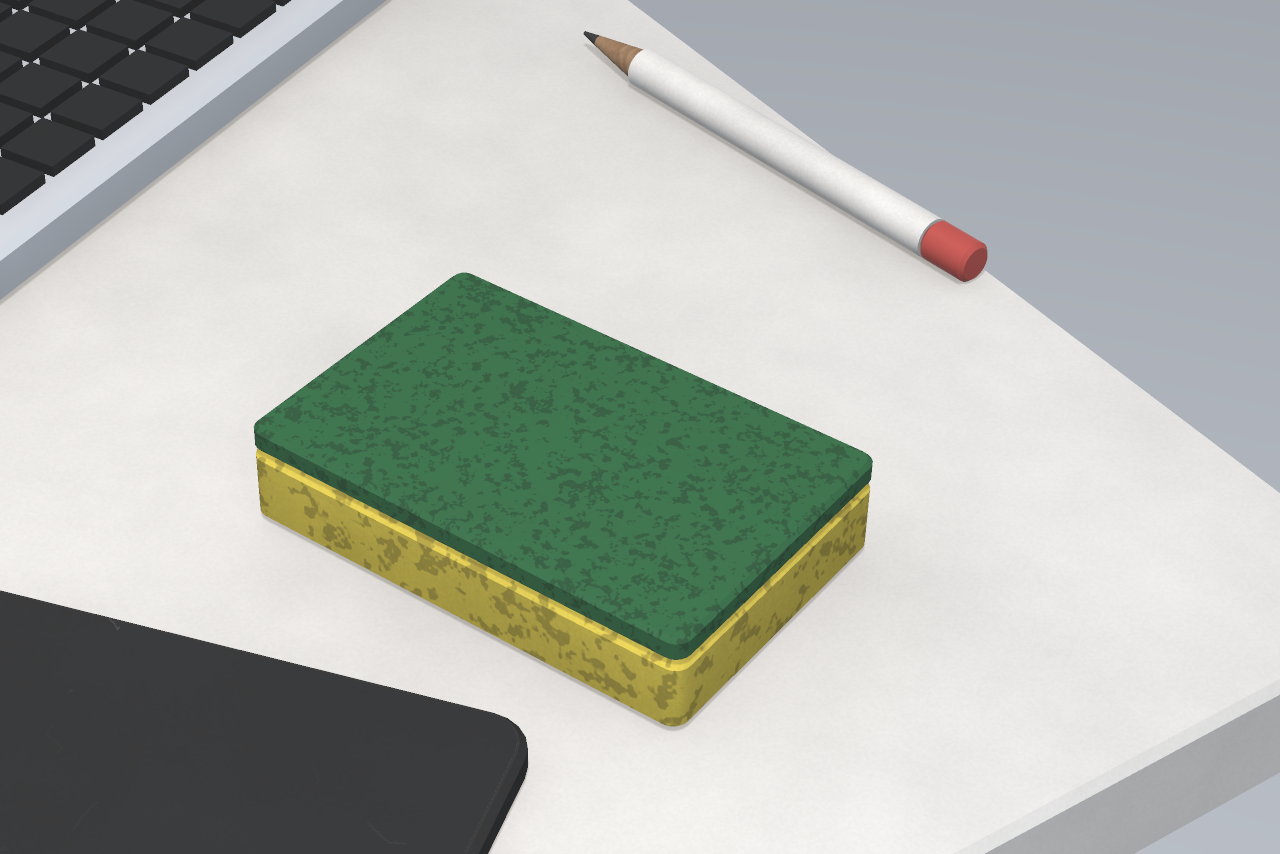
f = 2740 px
[request] How far is the sponge at (566, 493) from where the picture was taken?
[A] 32.9 centimetres
[B] 55.4 centimetres
[C] 19.5 centimetres
[D] 93.3 centimetres
[reply] [B]
[request] How far is pixel (84, 117) from where the picture was taken?
[A] 67.4 centimetres
[B] 134.7 centimetres
[C] 269.3 centimetres
[reply] [A]
[request] How far is the pen at (799, 160) from where the picture was taken?
[A] 68.1 centimetres
[B] 39.8 centimetres
[reply] [A]
[request] How far is pixel (1142, 408) from where the picture was taken?
[A] 62.1 centimetres
[B] 111.1 centimetres
[reply] [A]
[request] How far is pixel (605, 490) from where the picture was taken?
[A] 37.5 centimetres
[B] 25.4 centimetres
[C] 55.5 centimetres
[D] 82.1 centimetres
[reply] [C]
[request] How far is pixel (384, 361) from where the picture was taken?
[A] 32.2 centimetres
[B] 58.7 centimetres
[reply] [B]
[request] How far apart, point to point, are the sponge at (566, 493) and the pen at (799, 160)?
[A] 7.5 centimetres
[B] 16.0 centimetres
[reply] [B]
